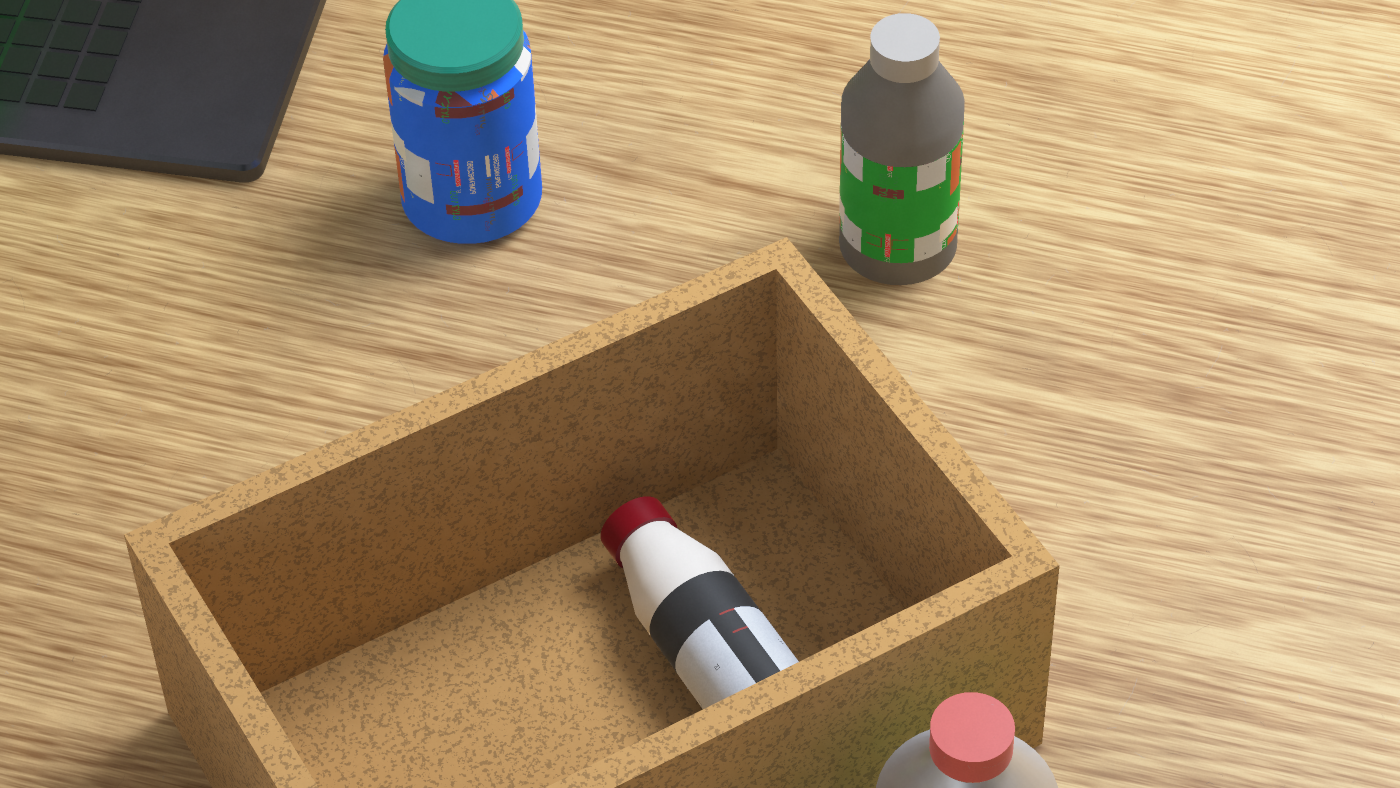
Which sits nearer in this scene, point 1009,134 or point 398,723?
point 398,723

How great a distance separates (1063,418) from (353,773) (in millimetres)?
353

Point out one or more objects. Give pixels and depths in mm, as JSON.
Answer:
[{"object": "jar", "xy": [463, 117], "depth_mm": 1494}]

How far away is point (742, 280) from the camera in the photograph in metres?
1.38

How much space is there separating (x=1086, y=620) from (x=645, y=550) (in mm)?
188

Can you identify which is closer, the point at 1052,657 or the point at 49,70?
the point at 1052,657

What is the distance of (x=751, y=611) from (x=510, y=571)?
0.12 metres

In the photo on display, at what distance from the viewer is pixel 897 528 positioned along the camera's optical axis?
54.59 inches

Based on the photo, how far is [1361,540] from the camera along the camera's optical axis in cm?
144.2

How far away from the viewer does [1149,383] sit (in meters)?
1.50

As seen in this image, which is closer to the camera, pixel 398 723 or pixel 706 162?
pixel 398 723

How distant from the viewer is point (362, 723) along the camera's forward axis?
1.39m

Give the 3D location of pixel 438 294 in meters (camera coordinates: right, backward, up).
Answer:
(-0.120, -1.545, 0.046)

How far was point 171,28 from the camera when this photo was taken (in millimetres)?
1645

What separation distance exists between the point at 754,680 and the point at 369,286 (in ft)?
1.03

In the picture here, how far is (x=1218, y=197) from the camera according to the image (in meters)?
1.57

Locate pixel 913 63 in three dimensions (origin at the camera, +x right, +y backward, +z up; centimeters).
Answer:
(9.2, -145.2, 14.2)

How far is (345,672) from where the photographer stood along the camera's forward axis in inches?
55.31
